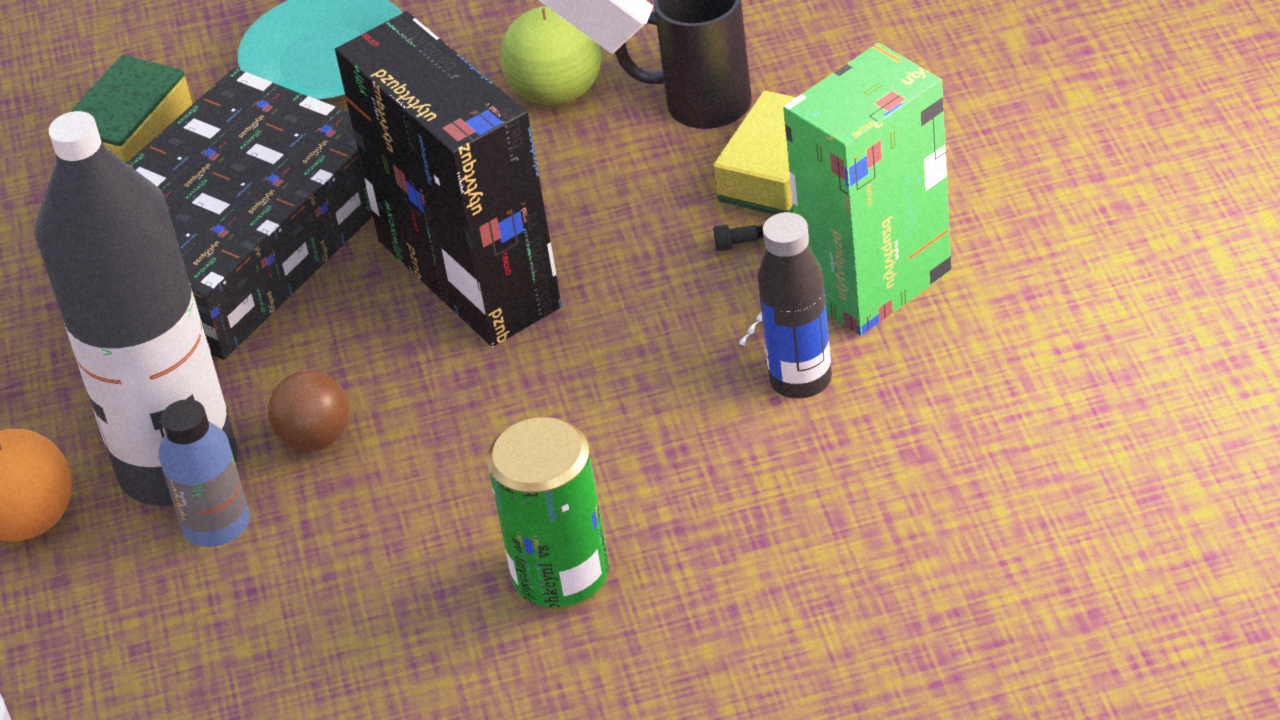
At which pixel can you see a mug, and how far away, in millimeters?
(699, 61), 2307 millimeters

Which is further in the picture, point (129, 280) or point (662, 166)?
point (662, 166)

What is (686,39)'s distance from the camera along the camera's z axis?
7.527 feet

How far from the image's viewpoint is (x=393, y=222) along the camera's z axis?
225.1cm

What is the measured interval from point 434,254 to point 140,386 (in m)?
0.266

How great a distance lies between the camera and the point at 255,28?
8.128 feet

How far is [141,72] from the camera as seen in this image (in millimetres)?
2423

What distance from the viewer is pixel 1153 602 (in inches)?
77.50

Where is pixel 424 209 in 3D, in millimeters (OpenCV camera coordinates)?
(-155, -108, 2180)

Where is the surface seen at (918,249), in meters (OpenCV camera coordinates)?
(0.199, -0.079, 2.168)

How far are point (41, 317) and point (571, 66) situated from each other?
447 mm

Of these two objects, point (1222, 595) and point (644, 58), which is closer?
point (1222, 595)

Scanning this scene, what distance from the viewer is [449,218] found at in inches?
84.47

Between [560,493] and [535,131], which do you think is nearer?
[560,493]

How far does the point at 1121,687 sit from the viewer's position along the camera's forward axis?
6.305 ft

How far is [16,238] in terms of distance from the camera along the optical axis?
7.713 feet

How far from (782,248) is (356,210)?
405mm

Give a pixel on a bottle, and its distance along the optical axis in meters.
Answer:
(124, 303), 1.993 meters

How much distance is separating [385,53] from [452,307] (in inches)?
7.83
